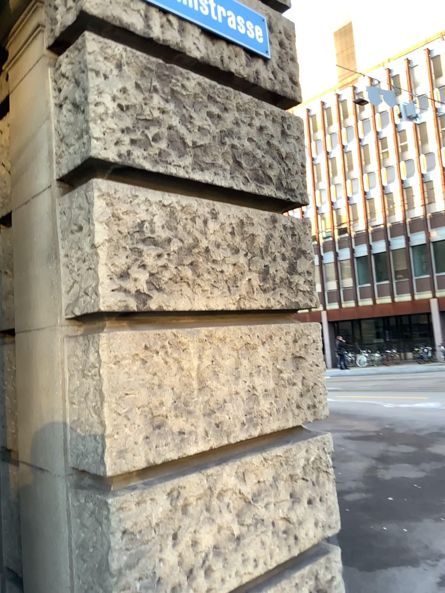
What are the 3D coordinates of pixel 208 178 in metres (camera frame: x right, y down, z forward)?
(-0.05, -0.44, 1.95)

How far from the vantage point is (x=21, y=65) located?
2039mm

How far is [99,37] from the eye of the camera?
1.78m

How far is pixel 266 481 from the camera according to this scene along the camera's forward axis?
6.41ft

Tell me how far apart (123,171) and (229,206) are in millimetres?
474

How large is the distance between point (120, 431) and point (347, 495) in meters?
4.11

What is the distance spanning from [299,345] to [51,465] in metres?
1.12

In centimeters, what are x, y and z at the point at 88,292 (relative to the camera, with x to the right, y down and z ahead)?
(-44, 1, 161)

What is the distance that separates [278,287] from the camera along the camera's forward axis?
2.15 metres

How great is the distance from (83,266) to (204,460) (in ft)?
2.74

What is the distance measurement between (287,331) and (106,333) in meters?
0.85

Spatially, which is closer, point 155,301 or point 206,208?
point 155,301

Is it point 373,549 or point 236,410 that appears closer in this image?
point 236,410

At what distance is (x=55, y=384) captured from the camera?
175 cm

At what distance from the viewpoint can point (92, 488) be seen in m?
1.60

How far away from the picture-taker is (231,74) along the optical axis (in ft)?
6.98

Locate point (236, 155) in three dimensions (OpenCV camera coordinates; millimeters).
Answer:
(63, -573, 2086)

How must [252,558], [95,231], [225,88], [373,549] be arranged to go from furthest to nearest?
[373,549]
[225,88]
[252,558]
[95,231]

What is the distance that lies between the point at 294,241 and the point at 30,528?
1612 millimetres

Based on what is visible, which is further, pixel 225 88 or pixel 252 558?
pixel 225 88

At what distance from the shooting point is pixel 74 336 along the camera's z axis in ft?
5.50

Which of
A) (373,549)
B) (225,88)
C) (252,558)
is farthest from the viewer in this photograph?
(373,549)

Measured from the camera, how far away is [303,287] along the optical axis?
88.9 inches
